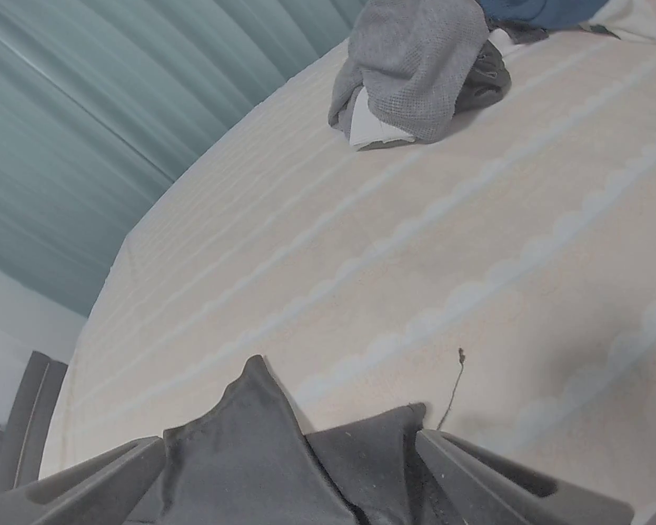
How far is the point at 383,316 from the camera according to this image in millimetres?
185

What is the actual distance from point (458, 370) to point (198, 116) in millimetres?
1507

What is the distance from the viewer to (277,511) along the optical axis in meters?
0.119

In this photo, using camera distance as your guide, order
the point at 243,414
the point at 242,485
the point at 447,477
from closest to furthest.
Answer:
1. the point at 447,477
2. the point at 242,485
3. the point at 243,414

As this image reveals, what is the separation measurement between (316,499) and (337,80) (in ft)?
1.531

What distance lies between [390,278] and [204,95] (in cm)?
141.4

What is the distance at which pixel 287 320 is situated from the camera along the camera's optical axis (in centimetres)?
23.1

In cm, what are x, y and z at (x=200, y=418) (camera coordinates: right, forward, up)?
(-11.3, 20.4, -14.0)

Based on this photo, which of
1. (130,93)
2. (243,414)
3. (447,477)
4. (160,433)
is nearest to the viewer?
(447,477)

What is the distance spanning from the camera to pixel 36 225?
1.204 metres

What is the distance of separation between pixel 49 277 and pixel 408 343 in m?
2.547

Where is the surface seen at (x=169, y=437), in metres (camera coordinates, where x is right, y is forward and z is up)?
(-0.150, 0.201, -0.167)

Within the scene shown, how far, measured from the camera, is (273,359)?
21.2 cm

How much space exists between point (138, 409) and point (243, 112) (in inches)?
54.49

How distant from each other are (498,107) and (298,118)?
1.380 ft

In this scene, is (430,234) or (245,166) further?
(245,166)

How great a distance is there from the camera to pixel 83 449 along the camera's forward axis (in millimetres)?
304

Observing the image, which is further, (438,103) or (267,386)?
(438,103)

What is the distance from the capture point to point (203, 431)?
19.2cm

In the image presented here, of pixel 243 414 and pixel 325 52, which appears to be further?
pixel 325 52

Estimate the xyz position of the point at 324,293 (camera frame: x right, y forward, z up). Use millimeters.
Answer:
(-2, 227, -26)

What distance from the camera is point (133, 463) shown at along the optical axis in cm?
5.3

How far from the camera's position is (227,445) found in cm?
17.2
